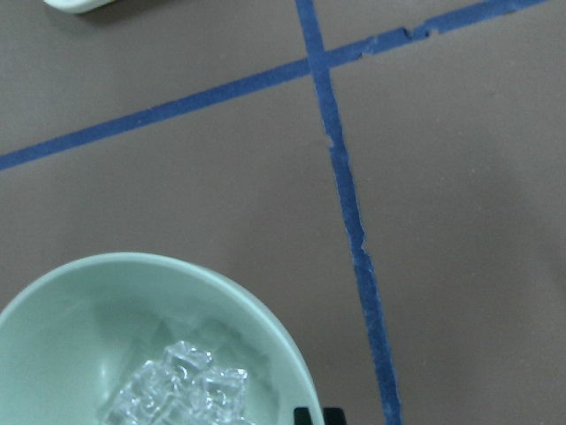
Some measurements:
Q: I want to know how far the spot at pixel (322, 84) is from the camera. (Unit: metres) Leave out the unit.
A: 0.226
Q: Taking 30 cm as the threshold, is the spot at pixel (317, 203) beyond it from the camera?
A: no
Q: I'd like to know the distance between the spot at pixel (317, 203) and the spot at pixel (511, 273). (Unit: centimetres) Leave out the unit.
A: 10.2
